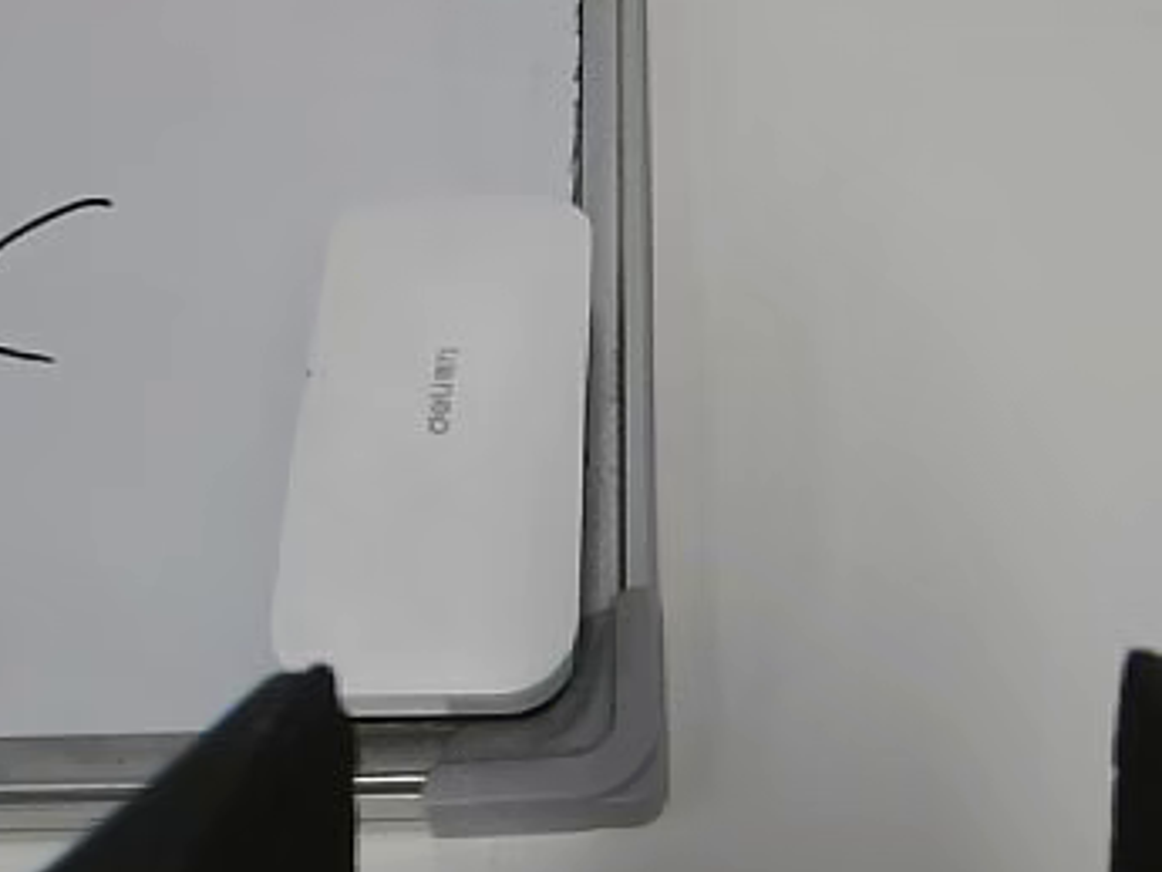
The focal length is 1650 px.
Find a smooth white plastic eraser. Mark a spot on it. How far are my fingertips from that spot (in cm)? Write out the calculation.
Where the fingertips would meet: at (729, 773), depth ≈ 12.1 cm
Smooth white plastic eraser: at (426, 580), depth ≈ 33.4 cm
Ahead = object depth − fingertip depth = 33.4 − 12.1 = 21.3 cm
Right of the fingertips ≈ -6.3 cm
Down from the fingertips ≈ 0.6 cm
Straight-line distance = √(ahead² + right² + down²) = √(21.3² + (-6.3)² + 0.6²) = 22.2 cm
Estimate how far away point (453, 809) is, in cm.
33.5
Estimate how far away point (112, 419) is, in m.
0.390
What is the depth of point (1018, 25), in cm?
49.5
